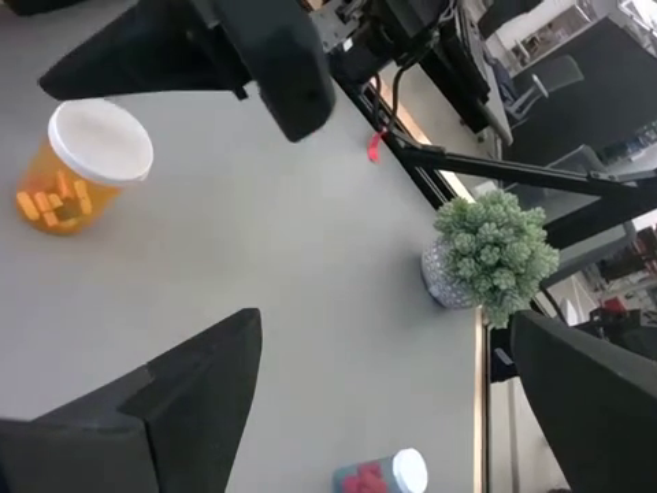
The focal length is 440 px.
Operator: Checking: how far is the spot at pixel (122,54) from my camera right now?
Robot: It's roughly 175 mm from the lens.
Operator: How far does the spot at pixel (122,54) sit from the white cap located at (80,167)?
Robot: I get 53 mm.
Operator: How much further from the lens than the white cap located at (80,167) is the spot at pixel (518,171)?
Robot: The spot at pixel (518,171) is farther by 392 mm.
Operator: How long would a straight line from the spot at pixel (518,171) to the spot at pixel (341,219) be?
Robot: 290 mm
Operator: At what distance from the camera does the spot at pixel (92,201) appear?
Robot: Maybe 217 mm.
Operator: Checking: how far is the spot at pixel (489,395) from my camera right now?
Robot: It's roughly 519 mm from the lens.
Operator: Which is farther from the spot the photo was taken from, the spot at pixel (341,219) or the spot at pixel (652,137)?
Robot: I think the spot at pixel (652,137).
